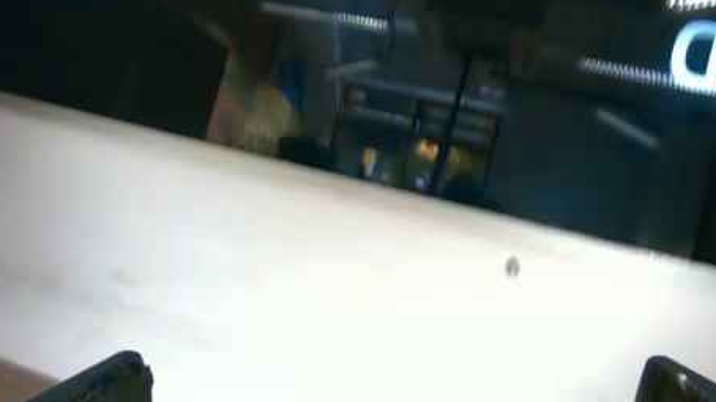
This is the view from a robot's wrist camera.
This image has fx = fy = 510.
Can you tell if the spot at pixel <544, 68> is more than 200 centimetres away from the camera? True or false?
False

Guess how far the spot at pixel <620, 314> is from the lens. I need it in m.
I'd say 0.586 metres.

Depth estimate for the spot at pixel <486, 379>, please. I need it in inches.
Close to 24.3 inches.

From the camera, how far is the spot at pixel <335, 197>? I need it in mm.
I'd estimate 687 millimetres.

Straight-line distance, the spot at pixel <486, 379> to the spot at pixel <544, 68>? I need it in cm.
About 41.9 centimetres apart.

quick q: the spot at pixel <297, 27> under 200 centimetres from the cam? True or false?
True

